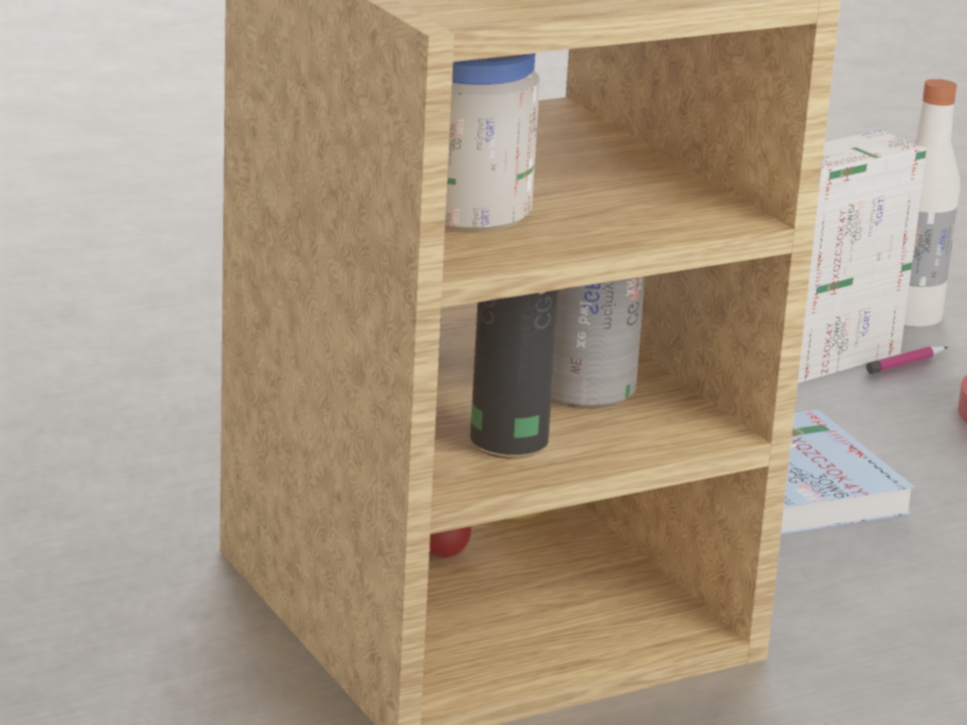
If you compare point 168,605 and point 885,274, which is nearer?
point 168,605

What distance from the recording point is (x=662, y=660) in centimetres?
172.5

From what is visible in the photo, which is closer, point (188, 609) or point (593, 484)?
point (593, 484)

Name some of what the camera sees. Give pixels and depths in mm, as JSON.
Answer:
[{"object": "pen", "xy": [903, 359], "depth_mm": 2260}, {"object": "can", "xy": [514, 374], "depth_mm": 1618}]

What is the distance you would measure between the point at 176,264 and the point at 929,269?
722mm

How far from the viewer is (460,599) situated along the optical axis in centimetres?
178.9

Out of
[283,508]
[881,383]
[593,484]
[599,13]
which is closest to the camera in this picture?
[599,13]

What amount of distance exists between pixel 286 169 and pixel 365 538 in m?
0.252

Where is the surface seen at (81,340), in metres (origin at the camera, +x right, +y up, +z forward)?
(-0.360, 0.020, 2.224)

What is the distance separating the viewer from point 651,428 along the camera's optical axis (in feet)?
5.591

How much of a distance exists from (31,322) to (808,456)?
724mm

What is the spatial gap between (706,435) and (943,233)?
2.320 feet

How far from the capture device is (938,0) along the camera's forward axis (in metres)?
3.465

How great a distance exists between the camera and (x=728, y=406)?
1.731 meters

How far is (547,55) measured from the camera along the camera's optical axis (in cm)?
312.0

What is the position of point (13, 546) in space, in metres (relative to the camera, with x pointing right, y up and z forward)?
(-0.353, -0.138, 1.863)

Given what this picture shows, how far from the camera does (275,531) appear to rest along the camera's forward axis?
176.8cm

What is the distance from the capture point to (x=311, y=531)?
1.709 m
